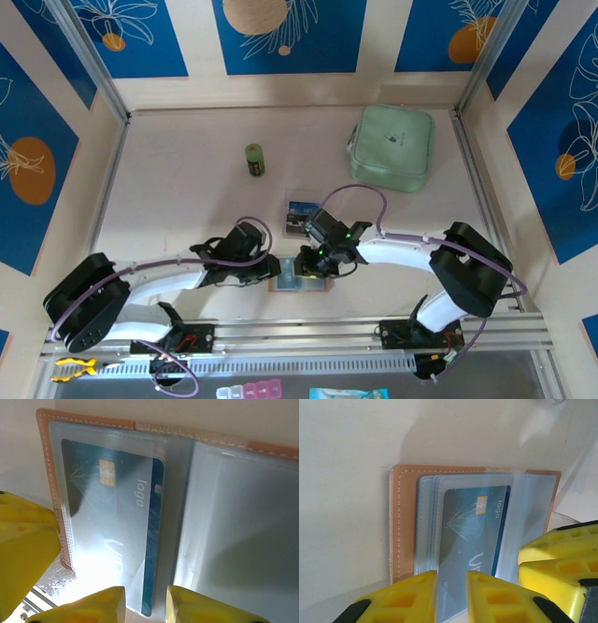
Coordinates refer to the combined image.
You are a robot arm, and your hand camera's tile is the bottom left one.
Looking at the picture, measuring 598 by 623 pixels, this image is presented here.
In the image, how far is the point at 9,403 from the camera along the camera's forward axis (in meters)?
0.133

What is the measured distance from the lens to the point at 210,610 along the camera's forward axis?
7.1 centimetres

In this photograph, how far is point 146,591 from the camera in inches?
4.43

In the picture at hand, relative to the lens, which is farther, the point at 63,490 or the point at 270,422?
the point at 63,490

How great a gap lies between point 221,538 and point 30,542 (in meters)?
0.075

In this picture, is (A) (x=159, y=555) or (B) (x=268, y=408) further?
(A) (x=159, y=555)

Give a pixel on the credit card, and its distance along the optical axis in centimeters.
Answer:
(115, 516), 10.3 centimeters

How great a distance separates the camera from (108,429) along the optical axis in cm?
9.1

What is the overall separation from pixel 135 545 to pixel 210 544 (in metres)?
0.036

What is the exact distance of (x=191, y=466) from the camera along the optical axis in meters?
0.079

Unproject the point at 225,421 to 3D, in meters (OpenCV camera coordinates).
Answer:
(0.024, -0.029, 0.074)

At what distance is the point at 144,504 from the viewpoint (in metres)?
0.091

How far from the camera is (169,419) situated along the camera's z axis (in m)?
0.084

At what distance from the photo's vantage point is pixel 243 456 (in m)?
0.067

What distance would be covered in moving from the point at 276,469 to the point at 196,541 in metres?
0.037

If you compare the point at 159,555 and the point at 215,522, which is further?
the point at 159,555

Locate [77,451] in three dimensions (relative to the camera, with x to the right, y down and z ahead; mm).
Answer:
(-33, -27, 102)

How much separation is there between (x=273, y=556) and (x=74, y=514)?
3.68 inches
